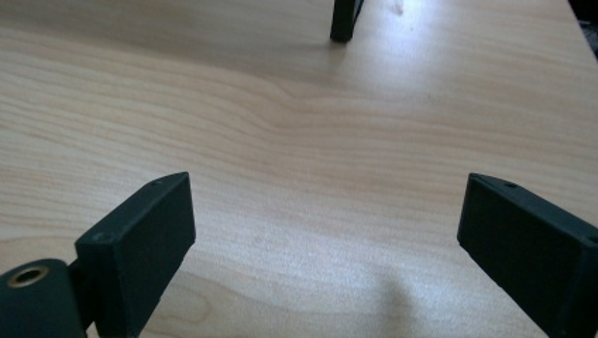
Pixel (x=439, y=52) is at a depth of 20.8 cm.
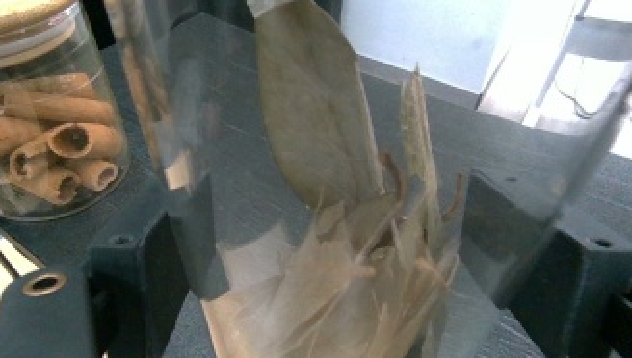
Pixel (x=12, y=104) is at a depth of 14.0 cm.
